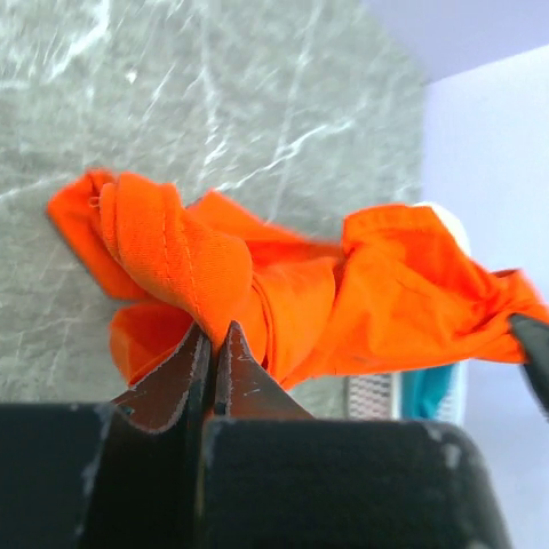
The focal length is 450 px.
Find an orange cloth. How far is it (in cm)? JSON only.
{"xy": [391, 297], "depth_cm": 32.4}
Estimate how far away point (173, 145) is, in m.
0.416
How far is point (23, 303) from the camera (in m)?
0.320
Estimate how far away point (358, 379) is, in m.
0.605
